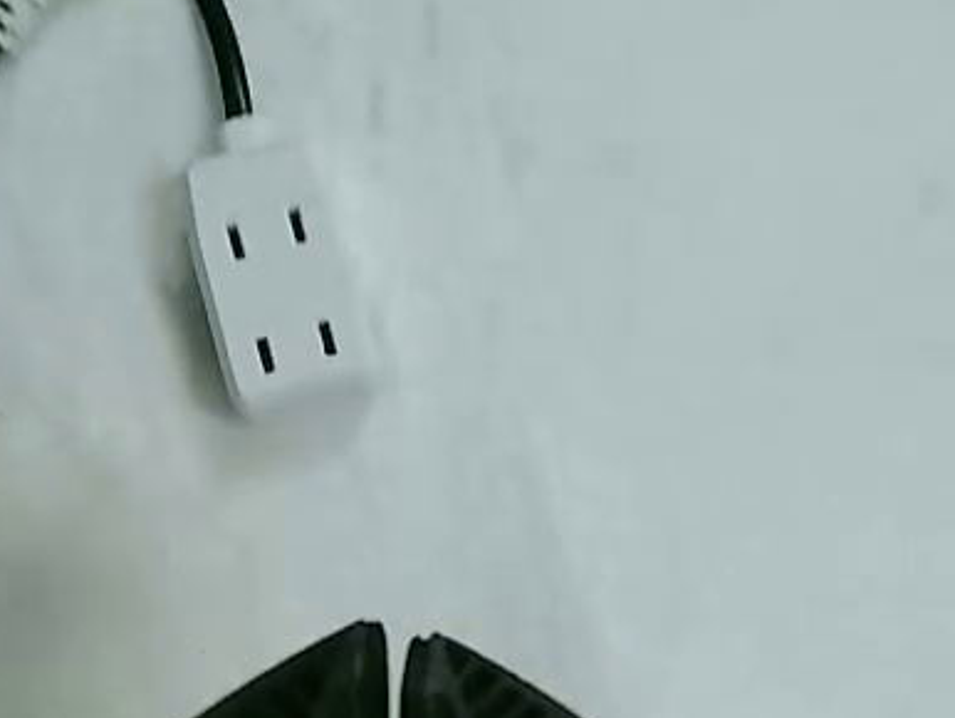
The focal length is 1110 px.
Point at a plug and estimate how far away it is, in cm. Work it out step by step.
Pixel: (275, 273)
Opposite edges: (237, 119), (307, 400)
Apparent size = sqrt((307 - 237)**2 + (400 - 119)**2) = 290 px
Actual size ~ 5.4 cm
Depth = focal length * actual size / apparent size = 1110 * 5.4 / 290 = 20.7 cm
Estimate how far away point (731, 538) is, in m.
0.23
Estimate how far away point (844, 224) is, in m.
0.23
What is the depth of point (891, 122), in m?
0.23
